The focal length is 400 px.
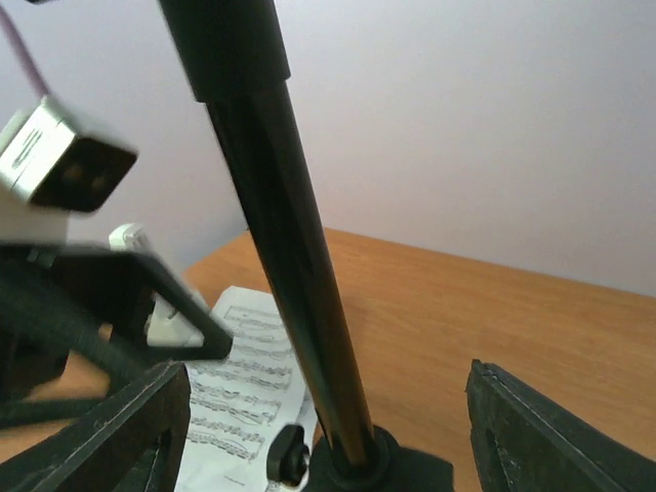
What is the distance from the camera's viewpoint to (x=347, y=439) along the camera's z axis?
13.7 cm

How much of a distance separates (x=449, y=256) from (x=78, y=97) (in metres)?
0.696

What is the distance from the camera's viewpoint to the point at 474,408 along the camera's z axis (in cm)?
9.2

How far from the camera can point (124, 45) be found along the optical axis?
72.8 centimetres

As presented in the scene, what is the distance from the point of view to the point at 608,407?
407 mm

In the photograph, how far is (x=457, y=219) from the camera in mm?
662

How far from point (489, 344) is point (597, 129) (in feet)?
0.956

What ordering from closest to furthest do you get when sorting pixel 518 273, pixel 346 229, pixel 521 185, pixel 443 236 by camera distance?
pixel 521 185 < pixel 518 273 < pixel 443 236 < pixel 346 229

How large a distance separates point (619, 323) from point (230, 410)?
0.495 metres

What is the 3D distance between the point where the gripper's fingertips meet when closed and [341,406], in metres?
0.036

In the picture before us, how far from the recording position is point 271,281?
10.1 centimetres

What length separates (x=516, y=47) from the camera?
1.603ft

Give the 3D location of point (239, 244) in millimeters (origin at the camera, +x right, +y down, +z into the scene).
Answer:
(-187, 3, 880)

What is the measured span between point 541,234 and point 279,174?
0.598m

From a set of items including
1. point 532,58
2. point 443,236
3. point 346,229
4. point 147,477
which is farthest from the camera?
point 346,229

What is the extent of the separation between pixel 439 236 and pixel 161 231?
0.564 meters

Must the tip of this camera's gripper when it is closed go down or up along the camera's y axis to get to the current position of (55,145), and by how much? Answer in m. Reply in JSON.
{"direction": "up", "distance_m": 0.074}

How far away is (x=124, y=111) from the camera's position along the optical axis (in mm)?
749

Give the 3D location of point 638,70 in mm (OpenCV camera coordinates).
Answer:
(336, -186, 429)

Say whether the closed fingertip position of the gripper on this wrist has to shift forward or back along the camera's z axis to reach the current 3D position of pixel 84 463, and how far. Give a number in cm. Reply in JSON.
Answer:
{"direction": "back", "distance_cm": 3.9}

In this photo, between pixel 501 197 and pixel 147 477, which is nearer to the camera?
pixel 147 477

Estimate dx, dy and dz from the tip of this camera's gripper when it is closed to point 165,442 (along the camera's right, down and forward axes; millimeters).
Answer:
(-34, 8, -11)

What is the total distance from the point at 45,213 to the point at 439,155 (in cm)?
55.1

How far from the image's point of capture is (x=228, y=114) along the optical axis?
0.251ft

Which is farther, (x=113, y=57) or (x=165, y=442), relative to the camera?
(x=113, y=57)

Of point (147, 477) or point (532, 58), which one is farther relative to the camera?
point (532, 58)

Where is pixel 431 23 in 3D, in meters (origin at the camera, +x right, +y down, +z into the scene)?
(0.142, -0.295, 0.536)
